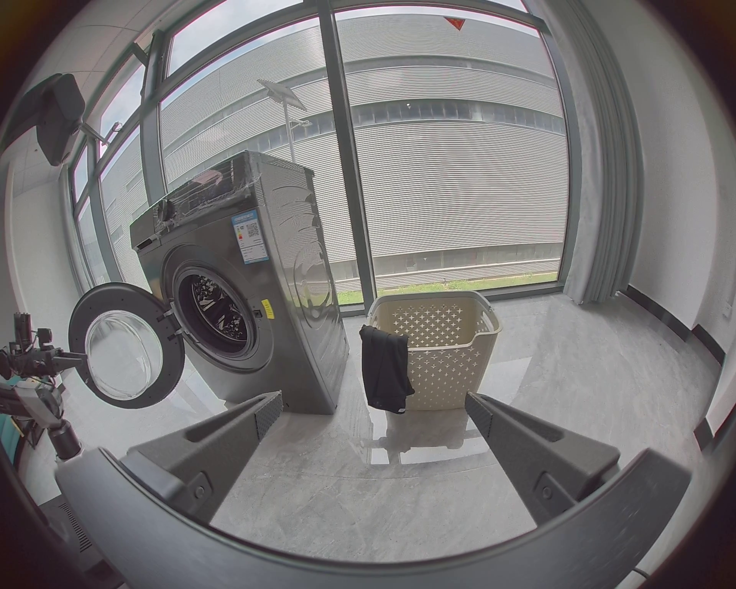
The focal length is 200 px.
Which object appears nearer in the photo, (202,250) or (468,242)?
(202,250)

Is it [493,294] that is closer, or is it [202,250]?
[202,250]

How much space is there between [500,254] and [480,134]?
0.753 metres

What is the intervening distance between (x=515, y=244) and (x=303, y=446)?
5.179 feet

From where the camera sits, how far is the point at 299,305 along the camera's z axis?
0.509m

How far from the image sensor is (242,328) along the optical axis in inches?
25.61

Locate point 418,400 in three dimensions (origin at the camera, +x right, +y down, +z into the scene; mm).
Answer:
(167, 356, 608)

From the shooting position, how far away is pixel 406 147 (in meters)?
0.892

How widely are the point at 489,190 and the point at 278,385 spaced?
1.400 m

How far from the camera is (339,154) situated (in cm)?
83.6

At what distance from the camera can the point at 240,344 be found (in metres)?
0.628

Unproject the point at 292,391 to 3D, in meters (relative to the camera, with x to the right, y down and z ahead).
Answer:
(-0.260, 0.333, 0.610)

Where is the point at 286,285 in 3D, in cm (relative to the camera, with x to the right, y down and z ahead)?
(-19.4, -1.9, 45.2)

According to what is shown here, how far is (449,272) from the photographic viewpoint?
122.4cm

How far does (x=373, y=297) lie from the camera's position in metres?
1.166

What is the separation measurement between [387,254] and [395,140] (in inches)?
24.91

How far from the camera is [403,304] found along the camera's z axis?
725 mm

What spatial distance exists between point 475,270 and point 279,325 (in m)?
1.214

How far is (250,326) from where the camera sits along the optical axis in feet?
1.639

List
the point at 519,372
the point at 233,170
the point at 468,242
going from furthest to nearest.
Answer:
the point at 468,242 → the point at 519,372 → the point at 233,170

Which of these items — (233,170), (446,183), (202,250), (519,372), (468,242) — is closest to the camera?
(233,170)

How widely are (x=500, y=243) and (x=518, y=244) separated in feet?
0.508

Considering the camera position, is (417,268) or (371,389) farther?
(417,268)
